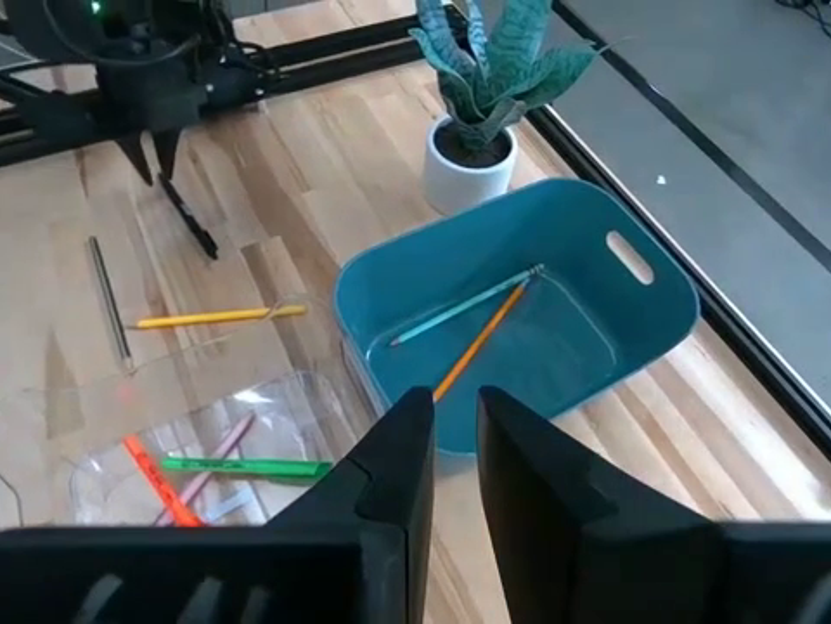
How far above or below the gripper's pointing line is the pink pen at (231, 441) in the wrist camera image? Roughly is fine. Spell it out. Down: twenty-two centimetres.
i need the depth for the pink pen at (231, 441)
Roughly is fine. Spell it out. Forty-nine centimetres.
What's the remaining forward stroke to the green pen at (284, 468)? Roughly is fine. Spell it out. Thirty centimetres.
